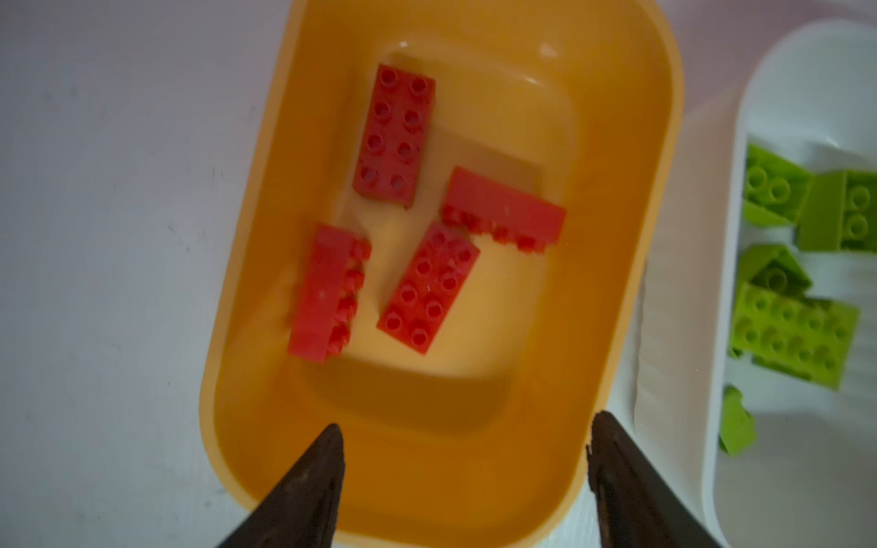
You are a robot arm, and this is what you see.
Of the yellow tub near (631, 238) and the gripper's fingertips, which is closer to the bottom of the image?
the gripper's fingertips
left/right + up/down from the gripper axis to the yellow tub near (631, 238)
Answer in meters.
right 0.086 meters; up 0.038 meters
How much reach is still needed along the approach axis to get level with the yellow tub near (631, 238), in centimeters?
6.5 centimeters
